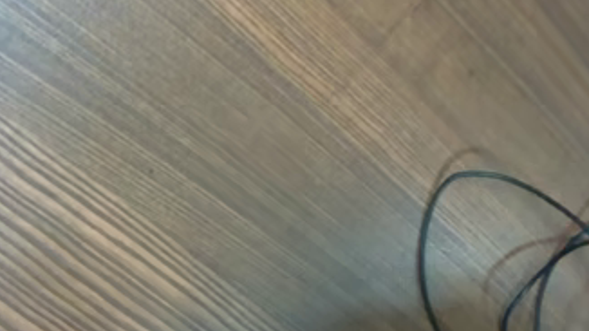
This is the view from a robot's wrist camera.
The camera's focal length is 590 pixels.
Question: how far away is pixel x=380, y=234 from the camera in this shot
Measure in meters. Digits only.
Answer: 0.397

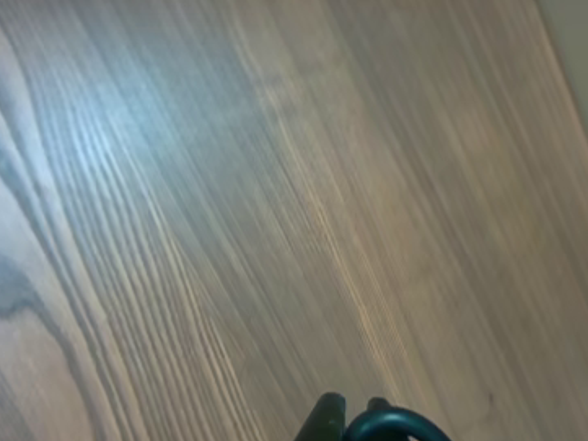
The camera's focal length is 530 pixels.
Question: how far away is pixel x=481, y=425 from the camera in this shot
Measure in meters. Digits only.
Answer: 0.529

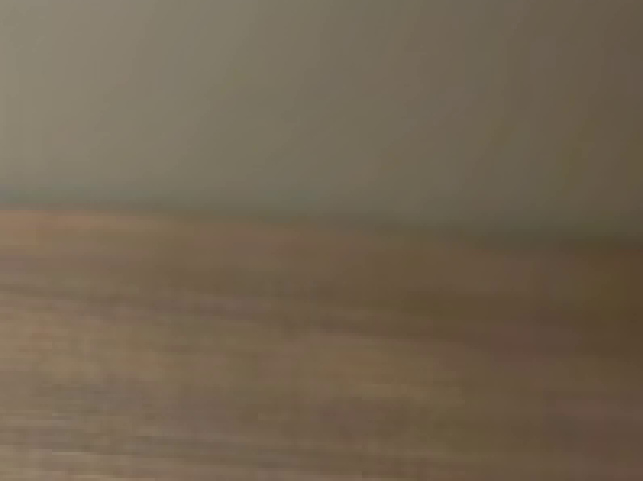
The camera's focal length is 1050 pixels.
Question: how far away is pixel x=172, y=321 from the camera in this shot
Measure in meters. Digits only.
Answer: 0.518

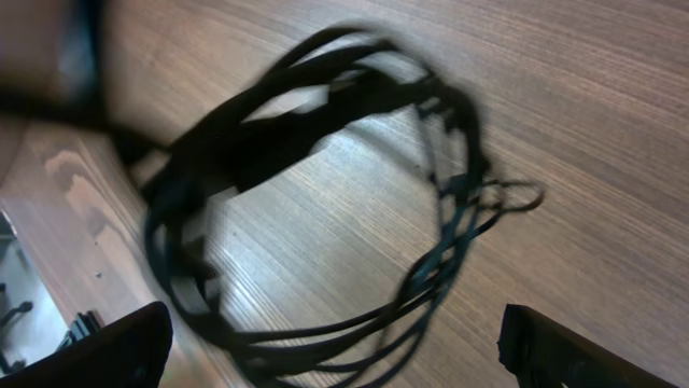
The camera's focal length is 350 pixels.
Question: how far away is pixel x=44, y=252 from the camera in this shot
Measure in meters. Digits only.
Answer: 0.595

